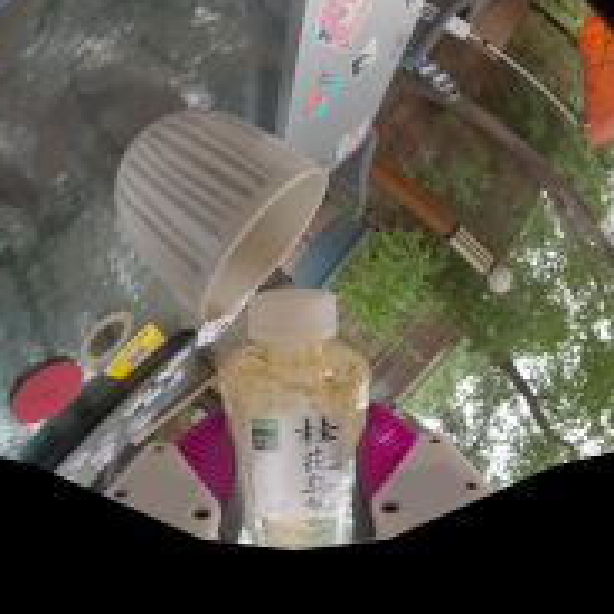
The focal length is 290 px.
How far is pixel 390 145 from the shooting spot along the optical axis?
112.13 inches

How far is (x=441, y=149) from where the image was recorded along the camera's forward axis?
8.923 feet

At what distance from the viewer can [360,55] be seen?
0.576 ft

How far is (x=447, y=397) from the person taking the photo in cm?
324.3

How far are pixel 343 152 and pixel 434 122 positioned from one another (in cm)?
334.2

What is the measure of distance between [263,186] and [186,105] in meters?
0.082

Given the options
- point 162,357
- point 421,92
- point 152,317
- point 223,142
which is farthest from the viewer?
point 421,92

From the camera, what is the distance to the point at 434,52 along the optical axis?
2.373 meters

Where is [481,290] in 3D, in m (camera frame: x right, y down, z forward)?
(1.675, -0.129, 2.450)

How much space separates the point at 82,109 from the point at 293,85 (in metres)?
0.136

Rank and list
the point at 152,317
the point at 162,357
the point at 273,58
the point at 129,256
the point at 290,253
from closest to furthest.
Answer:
the point at 273,58
the point at 129,256
the point at 152,317
the point at 162,357
the point at 290,253

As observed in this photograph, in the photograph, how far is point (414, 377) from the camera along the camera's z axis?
336.1cm

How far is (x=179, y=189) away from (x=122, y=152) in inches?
2.06

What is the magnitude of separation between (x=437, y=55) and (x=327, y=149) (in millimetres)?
4051

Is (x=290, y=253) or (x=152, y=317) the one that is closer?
(x=152, y=317)

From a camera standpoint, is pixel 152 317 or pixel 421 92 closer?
pixel 152 317

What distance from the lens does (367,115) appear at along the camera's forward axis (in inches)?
12.76

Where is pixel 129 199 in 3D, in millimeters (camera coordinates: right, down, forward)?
(-80, -47, 108)

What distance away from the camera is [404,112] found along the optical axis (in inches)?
107.98

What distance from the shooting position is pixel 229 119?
0.363ft

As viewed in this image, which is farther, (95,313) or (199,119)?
(95,313)

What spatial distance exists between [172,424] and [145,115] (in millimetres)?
5077

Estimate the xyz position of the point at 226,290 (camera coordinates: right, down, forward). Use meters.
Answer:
(-0.044, -0.009, 0.157)
